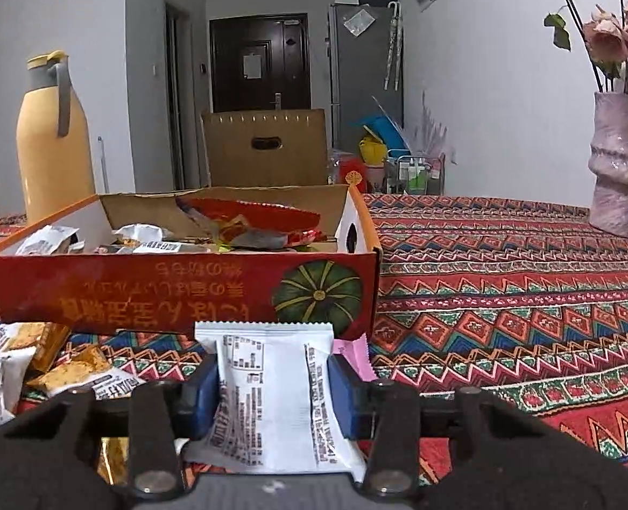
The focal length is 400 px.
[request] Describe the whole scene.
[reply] A gripper with blue pads is around a white printed packet at a table covered with a colourful patterned cloth. Behind the packet is an open red box with more packets in it, with a yellow jug to the left and a pink vase of flowers to the right. A chair, a dark door and a tall grey appliance that looks like a fridge are in the background.
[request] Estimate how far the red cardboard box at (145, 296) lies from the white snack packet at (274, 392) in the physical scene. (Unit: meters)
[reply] 0.175
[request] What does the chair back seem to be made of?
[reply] Wood, or something that looks like it
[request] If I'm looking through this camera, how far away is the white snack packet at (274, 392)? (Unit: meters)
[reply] 0.121
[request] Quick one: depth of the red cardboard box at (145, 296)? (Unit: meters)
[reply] 0.260
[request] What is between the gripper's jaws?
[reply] A white packet with printed text
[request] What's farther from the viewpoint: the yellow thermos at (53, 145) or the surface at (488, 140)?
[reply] surface at (488, 140)
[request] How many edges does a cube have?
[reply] Twelve
